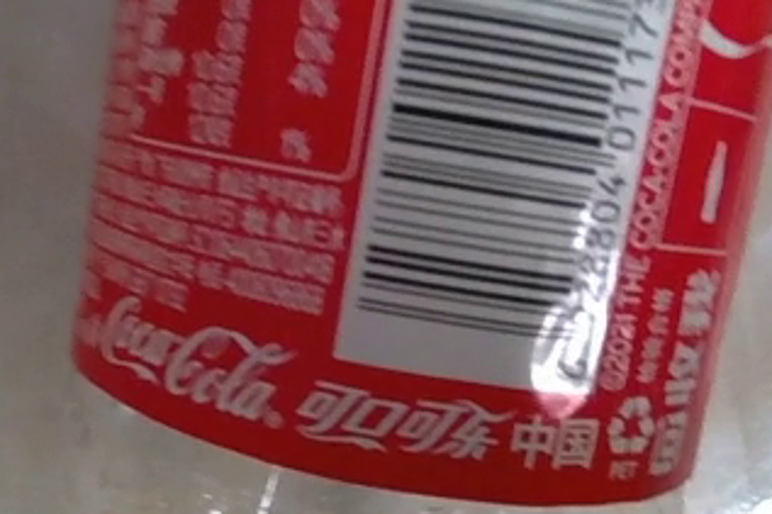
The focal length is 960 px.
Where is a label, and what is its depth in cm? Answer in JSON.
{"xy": [439, 101], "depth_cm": 6.6}
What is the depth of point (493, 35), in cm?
6.5
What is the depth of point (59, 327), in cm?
12.9
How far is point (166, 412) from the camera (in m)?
0.078
